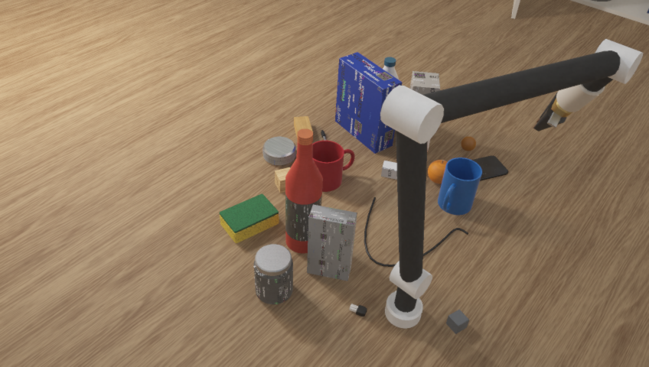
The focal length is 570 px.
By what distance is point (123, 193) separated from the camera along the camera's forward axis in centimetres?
136.3

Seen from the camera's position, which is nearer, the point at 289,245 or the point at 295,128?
the point at 289,245

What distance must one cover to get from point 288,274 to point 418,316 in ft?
0.868

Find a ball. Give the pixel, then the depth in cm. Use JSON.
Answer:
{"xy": [468, 143], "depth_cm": 151.2}

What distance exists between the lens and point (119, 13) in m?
2.050

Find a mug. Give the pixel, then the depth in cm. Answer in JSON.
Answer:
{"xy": [331, 168], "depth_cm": 134.9}

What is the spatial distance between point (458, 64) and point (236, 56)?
0.734 m

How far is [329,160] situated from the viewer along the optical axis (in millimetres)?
1438

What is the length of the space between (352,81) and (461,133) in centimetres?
36.0

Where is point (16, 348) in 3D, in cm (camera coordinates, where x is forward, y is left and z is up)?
(104.9, 56.9, -30.4)

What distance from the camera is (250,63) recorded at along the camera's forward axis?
1.829 metres

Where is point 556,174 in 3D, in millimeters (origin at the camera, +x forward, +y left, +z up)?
(1482, -605, 23)

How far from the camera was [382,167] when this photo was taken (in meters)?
1.430

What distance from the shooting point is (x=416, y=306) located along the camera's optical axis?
1.112 m

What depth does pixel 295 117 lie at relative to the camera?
1574 millimetres

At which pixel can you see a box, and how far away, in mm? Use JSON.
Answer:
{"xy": [331, 241], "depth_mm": 1126}

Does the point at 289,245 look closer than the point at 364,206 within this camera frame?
Yes

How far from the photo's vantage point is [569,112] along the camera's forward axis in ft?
3.502

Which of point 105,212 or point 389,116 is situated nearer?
point 389,116

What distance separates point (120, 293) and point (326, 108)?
79.3 cm
